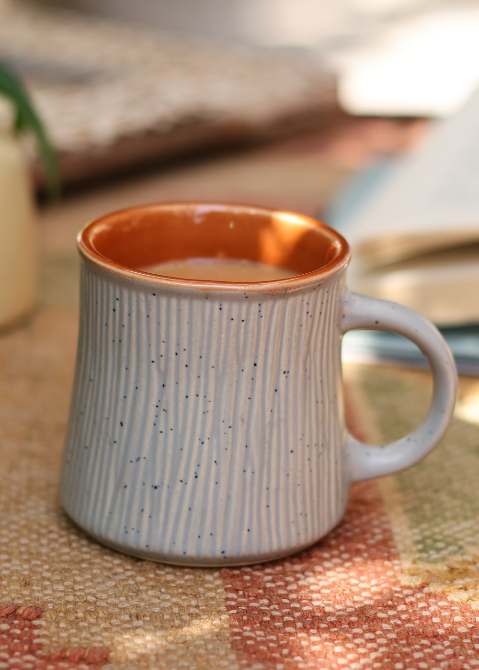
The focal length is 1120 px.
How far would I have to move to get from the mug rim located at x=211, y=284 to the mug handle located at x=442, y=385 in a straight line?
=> approximately 0.085 m
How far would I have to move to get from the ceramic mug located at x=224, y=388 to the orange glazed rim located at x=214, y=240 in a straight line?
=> approximately 0.074 m
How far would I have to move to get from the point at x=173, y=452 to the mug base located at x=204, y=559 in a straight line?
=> approximately 0.034 m
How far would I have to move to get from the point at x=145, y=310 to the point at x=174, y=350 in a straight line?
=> approximately 0.014 m
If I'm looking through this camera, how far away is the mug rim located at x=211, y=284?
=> approximately 0.307 m
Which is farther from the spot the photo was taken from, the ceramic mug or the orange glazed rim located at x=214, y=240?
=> the orange glazed rim
